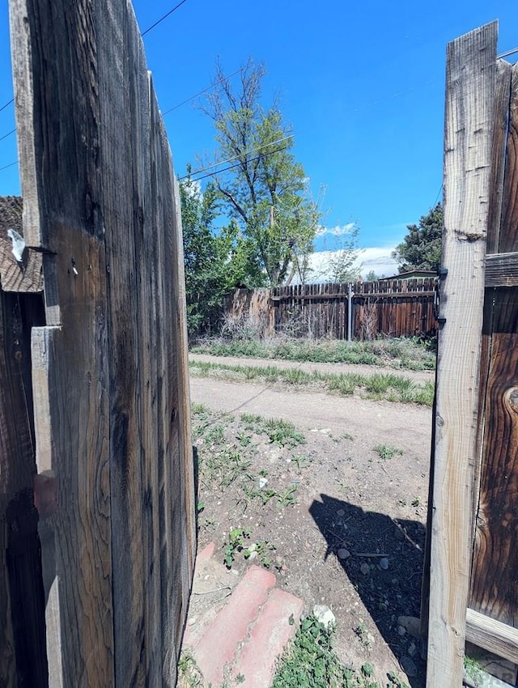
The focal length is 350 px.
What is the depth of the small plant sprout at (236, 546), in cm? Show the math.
Edge pixels: (243, 529), (227, 569)
Actual size ~ 27.8 cm
Size in the image = sqrt((243 - 227)**2 + (569 - 529)**2) = 43 px
Depth = focal length * actual size / size in the image = 350 * 27.8 / 43 = 226.3 cm
